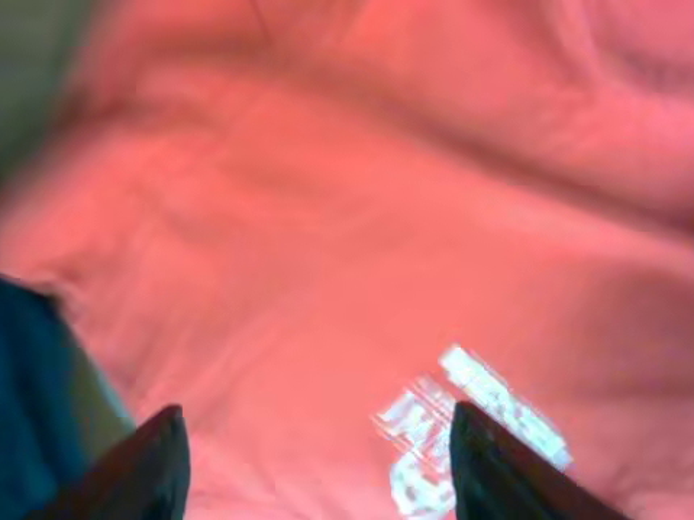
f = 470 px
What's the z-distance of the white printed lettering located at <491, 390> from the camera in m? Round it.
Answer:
0.28 m.
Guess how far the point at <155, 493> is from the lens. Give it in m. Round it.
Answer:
0.08 m.
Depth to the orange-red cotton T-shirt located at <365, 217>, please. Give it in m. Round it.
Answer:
0.25 m.
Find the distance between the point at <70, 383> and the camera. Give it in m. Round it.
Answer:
0.24 m.
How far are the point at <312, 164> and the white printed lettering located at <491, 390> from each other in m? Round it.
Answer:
0.17 m.
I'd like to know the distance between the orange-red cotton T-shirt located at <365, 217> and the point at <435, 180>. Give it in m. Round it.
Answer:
0.04 m.
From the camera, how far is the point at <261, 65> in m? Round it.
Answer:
0.23 m.
